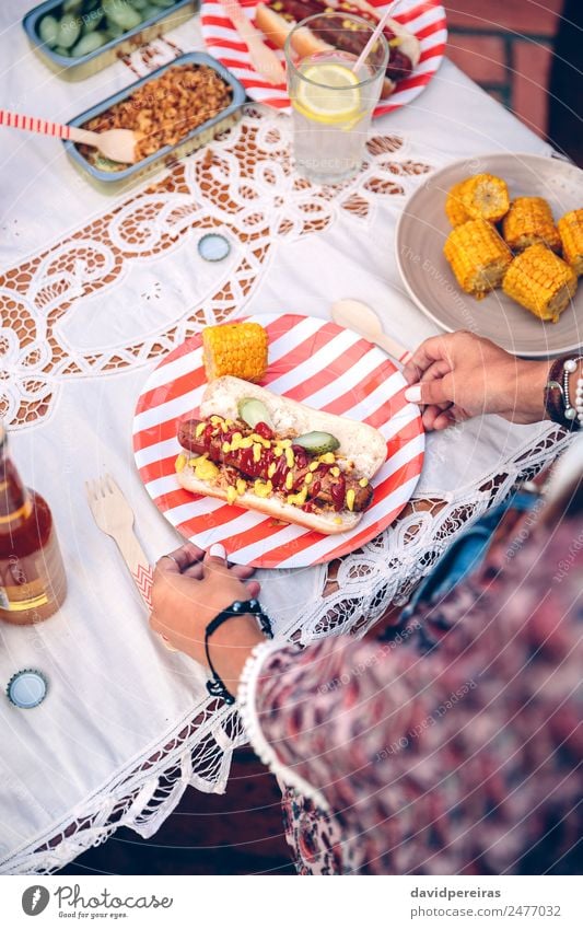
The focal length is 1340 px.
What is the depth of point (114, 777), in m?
0.957
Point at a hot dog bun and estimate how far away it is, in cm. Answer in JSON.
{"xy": [288, 425], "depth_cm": 106.3}
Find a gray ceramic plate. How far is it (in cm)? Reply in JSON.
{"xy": [494, 305], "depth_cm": 113.0}
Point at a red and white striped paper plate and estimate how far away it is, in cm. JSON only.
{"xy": [302, 379], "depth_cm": 109.8}
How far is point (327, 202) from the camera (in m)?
1.192
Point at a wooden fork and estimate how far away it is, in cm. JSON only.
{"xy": [120, 530], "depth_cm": 103.1}
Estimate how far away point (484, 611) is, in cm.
86.2
